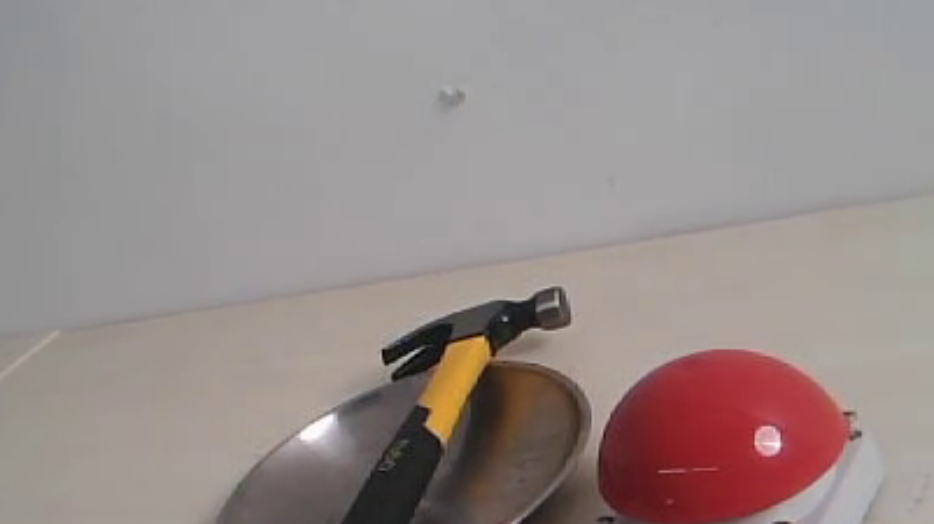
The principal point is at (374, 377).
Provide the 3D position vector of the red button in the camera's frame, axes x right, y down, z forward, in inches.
(4.9, 0.8, 16.1)
